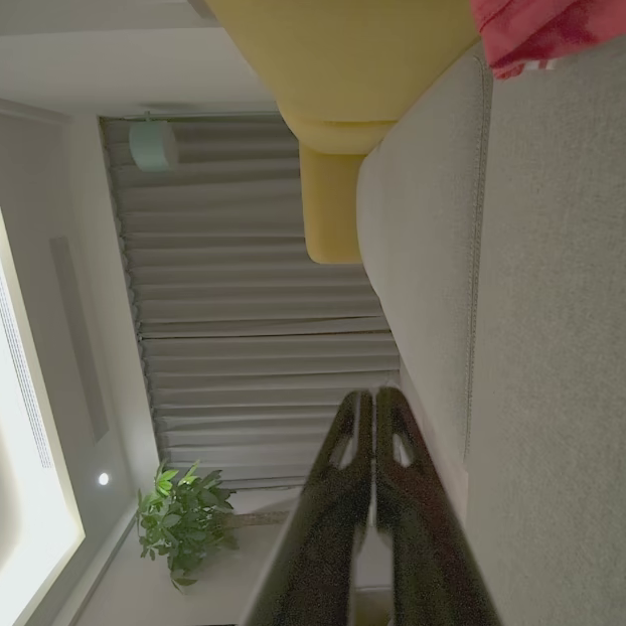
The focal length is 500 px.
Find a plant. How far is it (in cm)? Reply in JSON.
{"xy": [182, 513], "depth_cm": 326.0}
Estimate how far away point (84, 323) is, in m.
3.484
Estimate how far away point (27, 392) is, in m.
2.934
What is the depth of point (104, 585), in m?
3.278
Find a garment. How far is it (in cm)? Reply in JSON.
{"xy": [550, 7], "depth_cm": 15.2}
